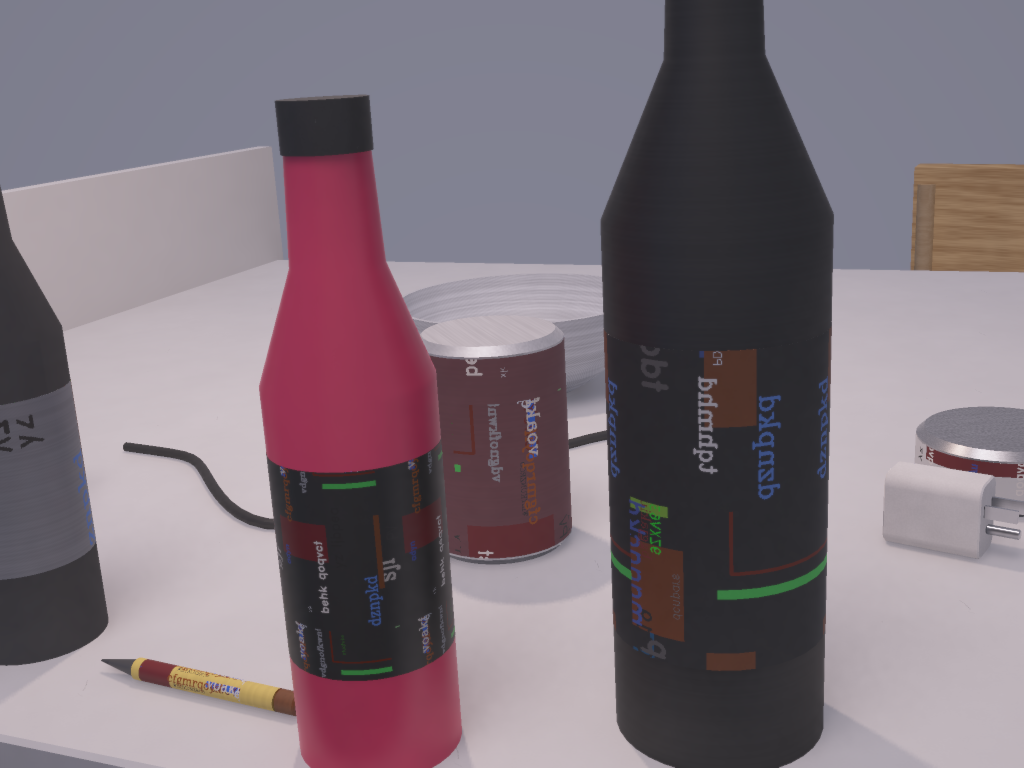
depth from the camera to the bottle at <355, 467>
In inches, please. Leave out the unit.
15.1
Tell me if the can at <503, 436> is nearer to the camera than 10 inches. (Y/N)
N
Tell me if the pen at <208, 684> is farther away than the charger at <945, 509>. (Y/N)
N
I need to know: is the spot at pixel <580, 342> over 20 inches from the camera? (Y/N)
Y
